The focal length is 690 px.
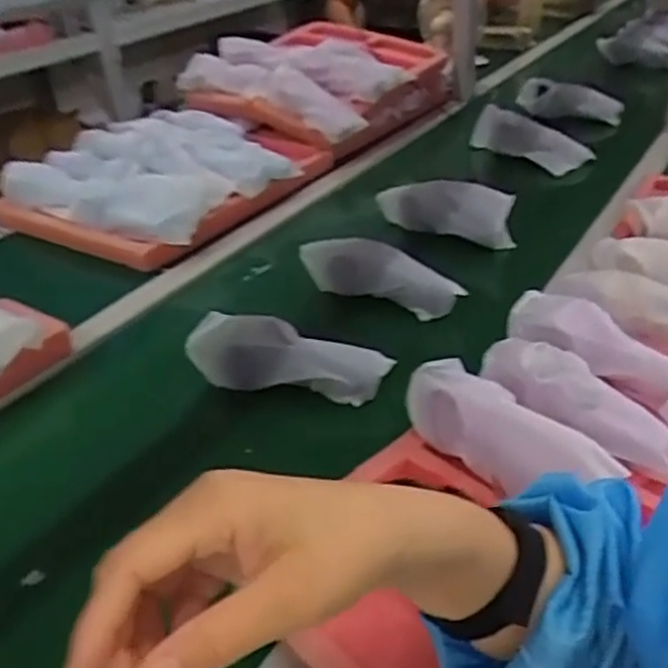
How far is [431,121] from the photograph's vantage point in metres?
1.366

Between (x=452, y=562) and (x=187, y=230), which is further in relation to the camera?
(x=187, y=230)

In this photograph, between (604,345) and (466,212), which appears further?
(466,212)

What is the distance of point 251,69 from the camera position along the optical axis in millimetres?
1220

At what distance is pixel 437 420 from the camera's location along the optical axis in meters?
0.554

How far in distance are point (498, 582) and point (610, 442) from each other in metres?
0.262

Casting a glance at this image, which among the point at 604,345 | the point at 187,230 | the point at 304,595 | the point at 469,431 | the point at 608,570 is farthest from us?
the point at 187,230

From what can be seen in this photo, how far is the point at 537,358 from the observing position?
595 mm

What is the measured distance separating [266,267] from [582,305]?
1.391 feet

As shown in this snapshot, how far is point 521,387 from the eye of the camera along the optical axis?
0.575 metres

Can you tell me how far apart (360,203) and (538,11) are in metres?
1.180

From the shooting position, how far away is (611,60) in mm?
1607

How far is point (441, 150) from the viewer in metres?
1.282

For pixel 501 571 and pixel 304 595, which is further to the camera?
pixel 501 571

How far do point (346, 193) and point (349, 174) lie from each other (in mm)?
45

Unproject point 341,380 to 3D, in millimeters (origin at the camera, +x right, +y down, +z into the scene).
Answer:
(8, 45, 664)

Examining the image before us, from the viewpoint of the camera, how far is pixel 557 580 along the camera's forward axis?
325 mm

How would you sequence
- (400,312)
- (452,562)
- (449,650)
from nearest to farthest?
(452,562)
(449,650)
(400,312)

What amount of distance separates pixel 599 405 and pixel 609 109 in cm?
93.8

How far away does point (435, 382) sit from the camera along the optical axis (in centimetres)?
57.8

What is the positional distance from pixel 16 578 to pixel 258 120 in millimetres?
861

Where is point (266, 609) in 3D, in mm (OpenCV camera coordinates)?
(-24, 98, 243)

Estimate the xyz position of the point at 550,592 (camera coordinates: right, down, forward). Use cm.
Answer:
(10.5, 12.5, 32.3)
